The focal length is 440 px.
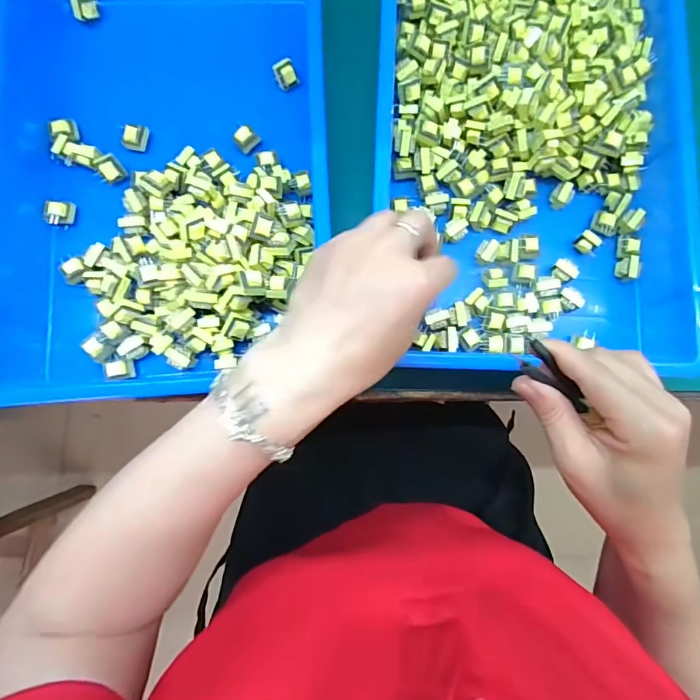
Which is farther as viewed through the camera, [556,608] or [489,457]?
[489,457]

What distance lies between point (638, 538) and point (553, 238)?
240 mm

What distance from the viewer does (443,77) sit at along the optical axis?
355 millimetres

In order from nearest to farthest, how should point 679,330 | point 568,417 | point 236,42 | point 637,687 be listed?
point 637,687 < point 568,417 < point 679,330 < point 236,42

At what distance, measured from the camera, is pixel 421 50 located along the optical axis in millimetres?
358

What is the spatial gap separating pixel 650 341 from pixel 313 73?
340 mm

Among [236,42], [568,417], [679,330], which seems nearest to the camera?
[568,417]

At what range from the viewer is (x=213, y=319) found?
1.168 feet

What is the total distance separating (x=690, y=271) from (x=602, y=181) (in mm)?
105

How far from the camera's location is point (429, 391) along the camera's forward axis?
1.201ft

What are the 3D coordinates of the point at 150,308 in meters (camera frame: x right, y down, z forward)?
(-0.155, -0.034, 0.364)

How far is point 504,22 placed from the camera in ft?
1.13

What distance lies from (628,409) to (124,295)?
350 mm

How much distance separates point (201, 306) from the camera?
0.35 metres

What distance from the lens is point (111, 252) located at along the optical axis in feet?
1.19

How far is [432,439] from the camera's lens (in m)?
0.52

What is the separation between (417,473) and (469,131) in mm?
358

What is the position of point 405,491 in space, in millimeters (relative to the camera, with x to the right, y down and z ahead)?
(65, 158, 505)

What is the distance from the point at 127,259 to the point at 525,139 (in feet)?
1.08

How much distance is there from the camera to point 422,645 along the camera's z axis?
0.21 meters

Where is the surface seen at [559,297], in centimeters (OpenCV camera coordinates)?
(17.3, -4.4, 35.1)

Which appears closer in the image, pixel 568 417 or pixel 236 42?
pixel 568 417
